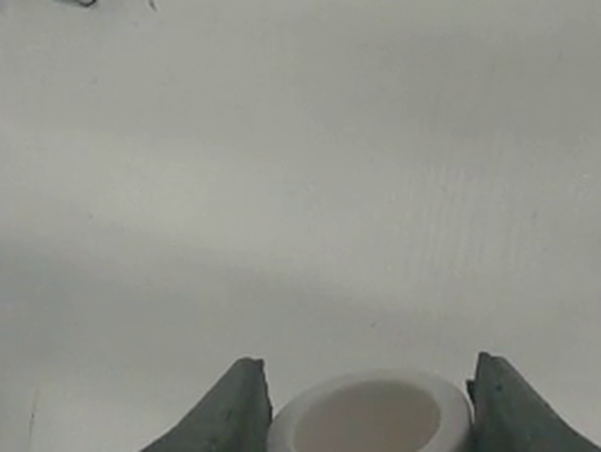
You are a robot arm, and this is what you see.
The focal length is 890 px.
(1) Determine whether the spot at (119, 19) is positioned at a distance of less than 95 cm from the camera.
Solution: yes
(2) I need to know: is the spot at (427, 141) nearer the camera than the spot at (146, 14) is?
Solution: yes
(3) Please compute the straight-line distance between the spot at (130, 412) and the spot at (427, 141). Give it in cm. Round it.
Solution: 21 cm
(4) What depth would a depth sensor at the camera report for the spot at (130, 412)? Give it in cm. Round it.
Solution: 46 cm
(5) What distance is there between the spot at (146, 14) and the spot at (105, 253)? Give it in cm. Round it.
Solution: 12 cm
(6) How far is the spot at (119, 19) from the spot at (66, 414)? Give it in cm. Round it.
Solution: 21 cm
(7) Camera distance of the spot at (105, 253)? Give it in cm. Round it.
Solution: 46 cm
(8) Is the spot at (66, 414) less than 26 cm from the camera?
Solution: no
